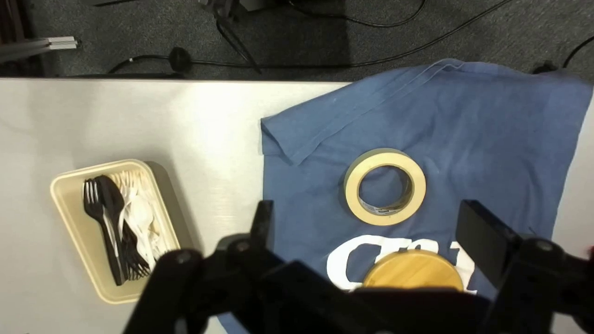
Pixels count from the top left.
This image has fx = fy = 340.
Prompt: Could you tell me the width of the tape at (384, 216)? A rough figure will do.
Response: 4 inches

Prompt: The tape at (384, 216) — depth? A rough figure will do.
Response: 20 inches

